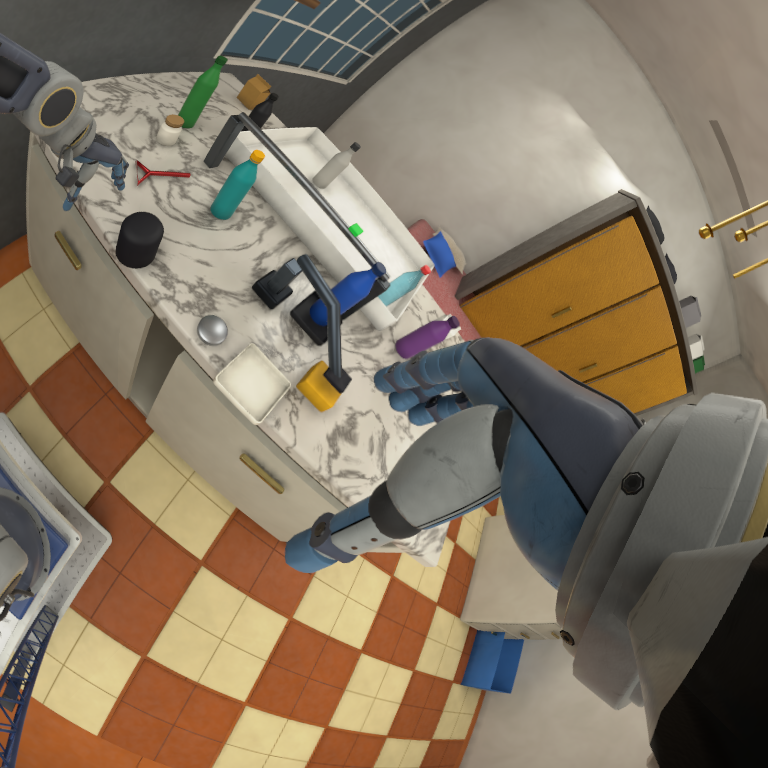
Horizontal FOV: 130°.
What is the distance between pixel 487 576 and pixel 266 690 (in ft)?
5.813

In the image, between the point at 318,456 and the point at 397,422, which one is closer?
the point at 318,456

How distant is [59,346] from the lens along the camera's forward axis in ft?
3.043

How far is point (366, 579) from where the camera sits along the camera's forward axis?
1654 mm

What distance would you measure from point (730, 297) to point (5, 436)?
16.743 ft

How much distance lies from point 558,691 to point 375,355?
2.847 metres

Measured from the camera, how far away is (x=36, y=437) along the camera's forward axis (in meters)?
0.775

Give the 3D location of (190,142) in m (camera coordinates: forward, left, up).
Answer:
(0.722, 0.584, 0.729)

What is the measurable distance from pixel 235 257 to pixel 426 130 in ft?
8.755

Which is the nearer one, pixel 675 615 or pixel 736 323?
pixel 675 615

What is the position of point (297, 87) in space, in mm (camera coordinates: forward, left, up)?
(1632, 589, 2019)

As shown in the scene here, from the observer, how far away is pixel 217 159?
0.736 meters

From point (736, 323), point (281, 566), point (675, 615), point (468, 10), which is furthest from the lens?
point (736, 323)

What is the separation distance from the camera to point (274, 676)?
42.32 inches

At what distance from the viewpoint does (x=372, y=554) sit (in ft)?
5.739

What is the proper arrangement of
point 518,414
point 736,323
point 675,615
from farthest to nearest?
point 736,323 > point 518,414 > point 675,615

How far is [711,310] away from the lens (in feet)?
7.450

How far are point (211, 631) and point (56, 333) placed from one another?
54.59 inches

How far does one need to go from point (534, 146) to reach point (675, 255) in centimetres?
167.0

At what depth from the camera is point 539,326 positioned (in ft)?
8.542

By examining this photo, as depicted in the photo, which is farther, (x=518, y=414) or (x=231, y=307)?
(x=231, y=307)

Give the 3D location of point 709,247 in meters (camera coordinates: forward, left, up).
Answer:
(1.953, -3.076, 1.290)

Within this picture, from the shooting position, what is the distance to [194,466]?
1149 mm
